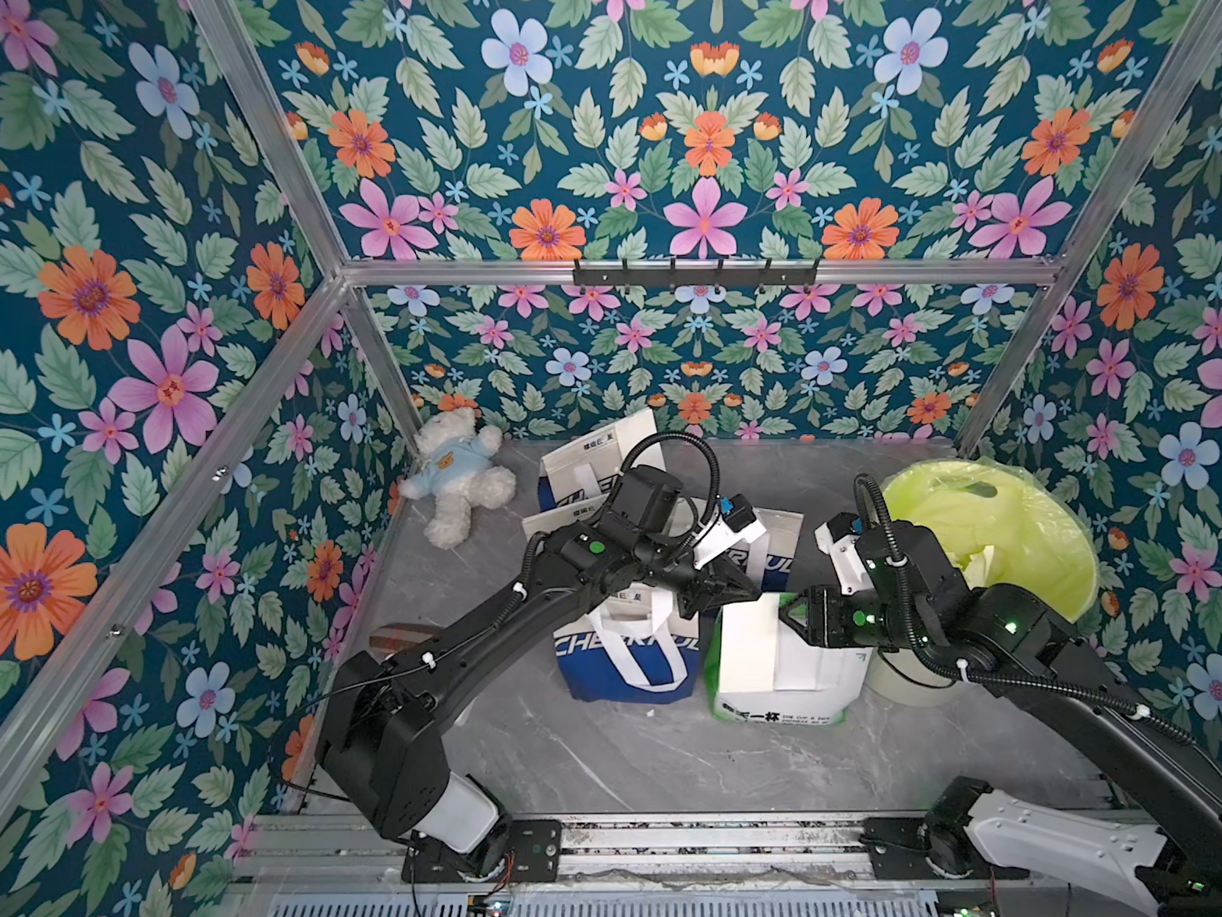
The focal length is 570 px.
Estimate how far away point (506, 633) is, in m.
0.491
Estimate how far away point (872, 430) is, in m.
1.248
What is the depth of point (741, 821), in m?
0.781
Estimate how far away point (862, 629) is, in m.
0.583
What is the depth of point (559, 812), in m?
0.797
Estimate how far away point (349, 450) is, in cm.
102.4
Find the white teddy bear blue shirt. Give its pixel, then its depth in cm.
(458, 470), 107.8 cm
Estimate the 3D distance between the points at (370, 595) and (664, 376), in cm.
69.2
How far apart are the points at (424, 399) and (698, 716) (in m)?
0.825
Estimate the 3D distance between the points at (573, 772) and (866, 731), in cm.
43.8
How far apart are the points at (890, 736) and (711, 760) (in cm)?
27.1
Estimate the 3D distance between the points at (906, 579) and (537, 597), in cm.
32.8
